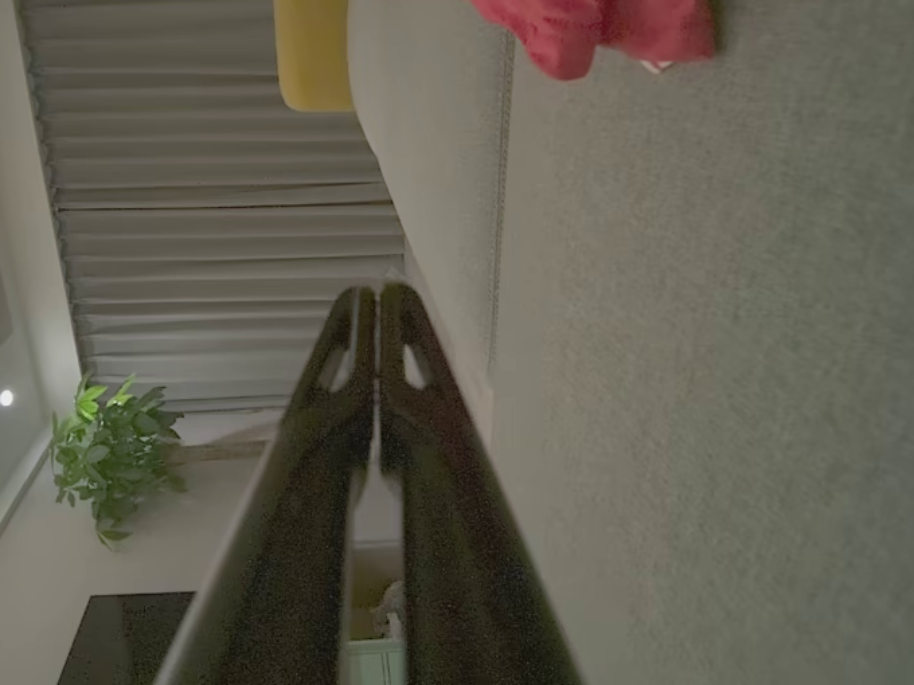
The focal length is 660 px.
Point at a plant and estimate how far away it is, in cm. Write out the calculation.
Location: (116, 441)
Endpoints: (56, 498), (165, 410)
Size in pixels = √((165 - 56)² + (498 - 410)²) = 140 px
Real size ≈ 71.4 cm
Distance = focal length × real size / size in pixels = 660 × 71.4 / 140 = 336.6 cm
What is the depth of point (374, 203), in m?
3.887
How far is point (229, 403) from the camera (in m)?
4.278
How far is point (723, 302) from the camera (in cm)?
17.8
